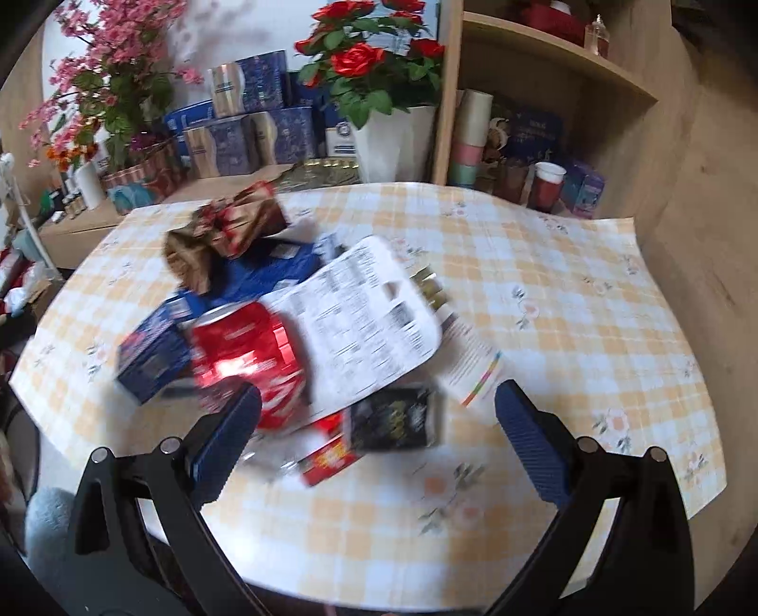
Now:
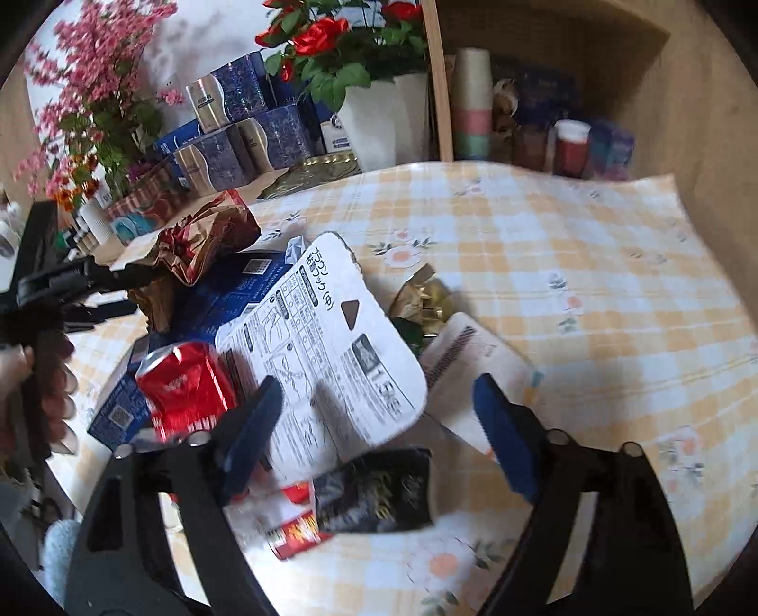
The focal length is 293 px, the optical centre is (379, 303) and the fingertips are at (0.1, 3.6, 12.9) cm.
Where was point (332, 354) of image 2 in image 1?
[375, 315]
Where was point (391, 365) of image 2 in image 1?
[419, 322]
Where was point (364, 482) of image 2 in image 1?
[385, 409]
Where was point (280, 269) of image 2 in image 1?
[307, 256]
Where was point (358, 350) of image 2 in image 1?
[397, 312]
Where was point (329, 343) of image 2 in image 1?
[373, 308]
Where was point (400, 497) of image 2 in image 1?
[408, 422]
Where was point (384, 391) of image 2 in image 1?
[413, 337]
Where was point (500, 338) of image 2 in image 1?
[474, 325]
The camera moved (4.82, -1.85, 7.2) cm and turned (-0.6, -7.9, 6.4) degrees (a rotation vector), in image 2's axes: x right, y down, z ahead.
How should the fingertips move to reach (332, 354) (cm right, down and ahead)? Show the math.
Same point in image 1: (375, 315)
Lens distortion: small
Corrected for the turn = (375, 315) rotated by (0.6, 7.9, -6.4) degrees = (417, 310)
Shift in x = 417 - 332 = 85 px
Pixels from centre = 417 - 379 = 38 px
Depth = (focal length · move right - pixels from centre · move ahead) / shift = (293 · 4.82 - 38 · 7.2) / 85 = (1412.26 - 273.6) / 85 = 1138.66 / 85 = 13.4 cm
Right of the camera = (x - centre x) · depth / focal length = (332 - 379) · 13.4 / 293 = -2.1 cm
Down from the camera = (y - centre y) · depth / focal length = (354 - 303) · 13.4 / 293 = 2.3 cm
From the fingertips = (right, down, depth) - fingertips = (-2.1, 2.3, 13.4) - (0.1, 3.6, 12.9) = (-2.2, -1.3, 0.5) cm
Between the fingers? maybe
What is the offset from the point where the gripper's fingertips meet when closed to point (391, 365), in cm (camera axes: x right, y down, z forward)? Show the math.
Same point in image 1: (419, 322)
Lens distortion: small
Corrected for the turn = (419, 322) rotated by (0.6, 7.9, -6.4) degrees = (463, 312)
Shift in x = 463 - 391 = 72 px
Pixels from centre = 463 - 379 = 84 px
Depth = (focal length · move right - pixels from centre · move ahead) / shift = (293 · 4.82 - 84 · 7.2) / 72 = (1412.26 - 604.8) / 72 = 807.46 / 72 = 11.2 cm
Right of the camera = (x - centre x) · depth / focal length = (391 - 379) · 11.2 / 293 = 0.5 cm
Down from the camera = (y - centre y) · depth / focal length = (365 - 303) · 11.2 / 293 = 2.4 cm
From the fingertips = (right, down, depth) - fingertips = (0.5, 2.4, 11.2) - (0.1, 3.6, 12.9) = (0.4, -1.2, -1.7) cm
Between the fingers? maybe
